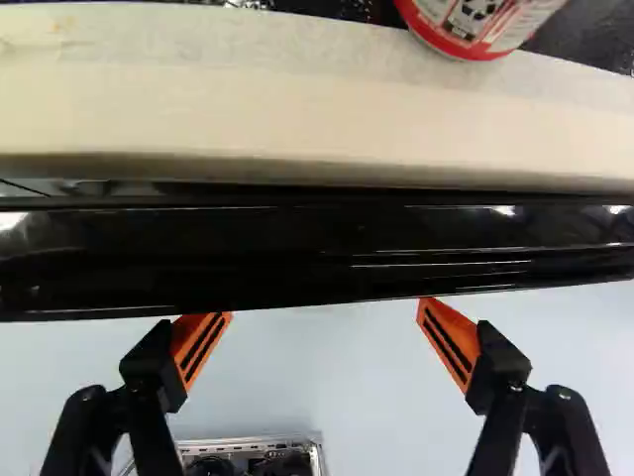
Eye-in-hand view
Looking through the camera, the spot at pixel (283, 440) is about 750 mm away.
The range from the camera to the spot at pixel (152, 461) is 76 mm.
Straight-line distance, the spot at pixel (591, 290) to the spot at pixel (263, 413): 1471 mm.
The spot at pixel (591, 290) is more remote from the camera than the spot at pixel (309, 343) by 195 mm.
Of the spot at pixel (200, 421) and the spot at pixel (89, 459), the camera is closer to the spot at pixel (89, 459).
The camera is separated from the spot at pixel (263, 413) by 781 mm.
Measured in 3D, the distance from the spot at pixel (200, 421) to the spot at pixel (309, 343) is 419 mm.
